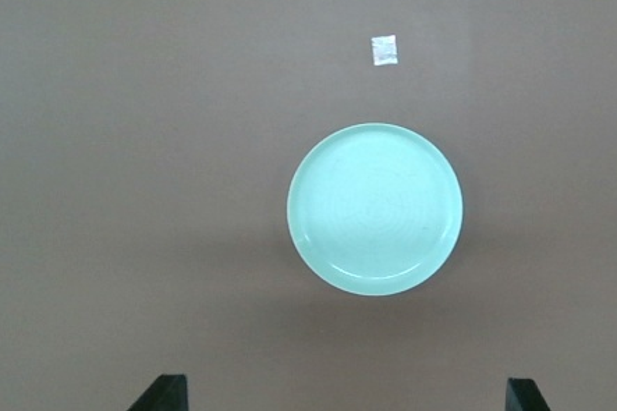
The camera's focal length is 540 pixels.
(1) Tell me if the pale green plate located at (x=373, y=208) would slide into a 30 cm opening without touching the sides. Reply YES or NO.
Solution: YES
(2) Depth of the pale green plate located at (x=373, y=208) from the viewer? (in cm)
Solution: about 58.7 cm
